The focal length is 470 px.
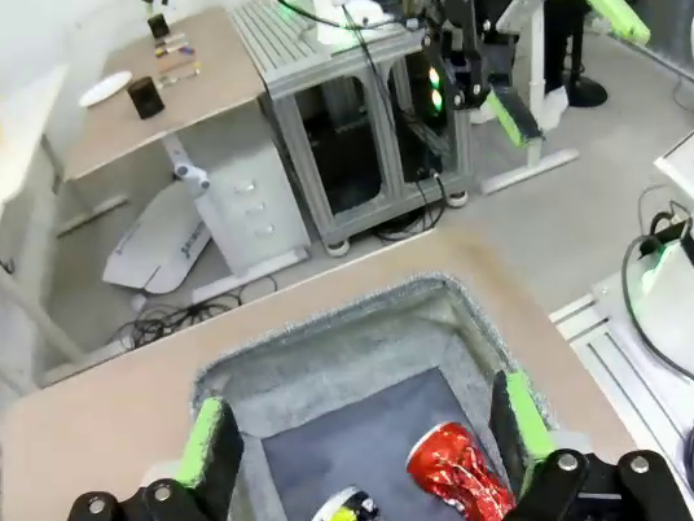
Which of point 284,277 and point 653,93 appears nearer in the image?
point 284,277

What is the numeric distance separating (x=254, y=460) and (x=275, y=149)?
1.166 meters

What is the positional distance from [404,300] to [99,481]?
328 millimetres

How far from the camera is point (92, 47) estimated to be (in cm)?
210.8

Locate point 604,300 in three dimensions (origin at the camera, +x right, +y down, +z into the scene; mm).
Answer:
(326, 48, 534)

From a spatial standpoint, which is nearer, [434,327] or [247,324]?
[434,327]

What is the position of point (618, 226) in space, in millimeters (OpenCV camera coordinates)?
(1015, -134, 1556)

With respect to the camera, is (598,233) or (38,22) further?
(38,22)

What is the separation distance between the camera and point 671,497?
0.072 metres

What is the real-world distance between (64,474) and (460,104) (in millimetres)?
476

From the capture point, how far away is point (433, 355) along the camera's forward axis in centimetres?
38.5

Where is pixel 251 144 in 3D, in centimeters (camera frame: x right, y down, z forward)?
(-28.2, -34.6, 135.0)

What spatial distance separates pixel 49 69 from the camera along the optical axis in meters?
2.060

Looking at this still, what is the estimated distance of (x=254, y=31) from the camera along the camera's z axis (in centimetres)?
146.3

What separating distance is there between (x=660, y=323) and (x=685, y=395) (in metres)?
0.090

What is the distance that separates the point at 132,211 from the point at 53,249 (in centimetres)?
47.1

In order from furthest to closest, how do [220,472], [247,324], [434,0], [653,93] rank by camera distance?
1. [653,93]
2. [247,324]
3. [434,0]
4. [220,472]

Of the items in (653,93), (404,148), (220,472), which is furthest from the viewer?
(653,93)

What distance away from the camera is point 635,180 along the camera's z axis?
1688mm

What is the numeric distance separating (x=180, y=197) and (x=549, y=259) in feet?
4.963

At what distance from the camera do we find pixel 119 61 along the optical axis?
1.660 m

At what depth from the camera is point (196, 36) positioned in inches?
62.65

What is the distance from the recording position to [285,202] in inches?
59.76
